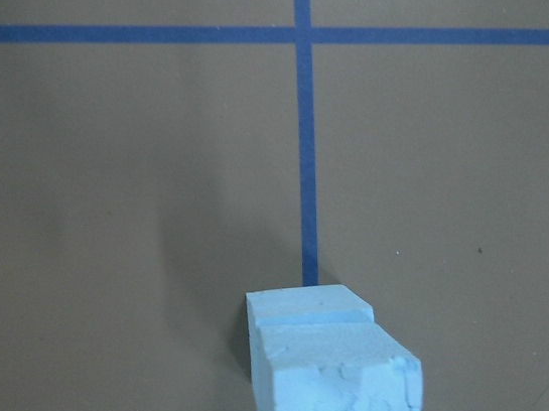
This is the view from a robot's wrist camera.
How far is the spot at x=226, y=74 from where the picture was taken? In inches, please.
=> Approx. 10.9 in.
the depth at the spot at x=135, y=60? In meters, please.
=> Approx. 0.271 m.
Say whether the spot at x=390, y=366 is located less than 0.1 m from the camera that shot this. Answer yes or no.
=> No.
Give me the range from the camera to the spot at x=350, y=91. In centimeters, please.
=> Approx. 28.7 cm.
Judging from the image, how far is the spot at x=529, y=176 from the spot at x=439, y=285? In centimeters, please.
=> Approx. 9.1 cm.
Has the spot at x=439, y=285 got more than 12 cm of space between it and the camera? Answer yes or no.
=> Yes.
